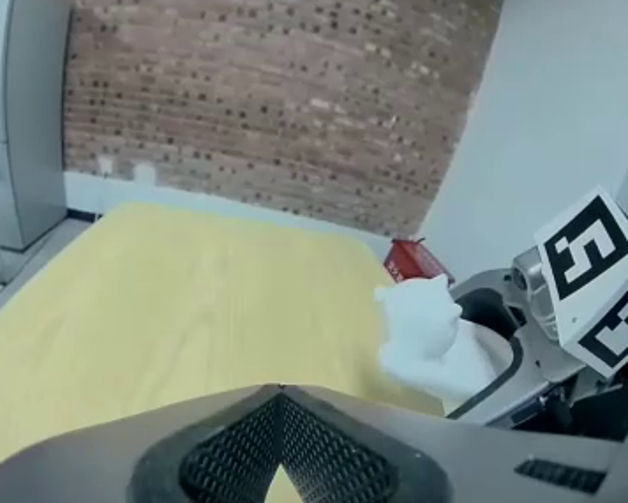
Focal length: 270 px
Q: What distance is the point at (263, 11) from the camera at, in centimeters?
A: The point at (263, 11) sits about 112.9 cm away.
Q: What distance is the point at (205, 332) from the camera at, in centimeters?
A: The point at (205, 332) sits about 28.2 cm away.
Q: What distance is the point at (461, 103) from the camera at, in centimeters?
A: The point at (461, 103) sits about 154.1 cm away.
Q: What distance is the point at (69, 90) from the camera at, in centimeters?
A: The point at (69, 90) sits about 107.6 cm away.
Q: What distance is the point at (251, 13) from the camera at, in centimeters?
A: The point at (251, 13) sits about 112.1 cm away.
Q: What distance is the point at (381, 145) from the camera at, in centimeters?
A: The point at (381, 145) sits about 162.6 cm away.
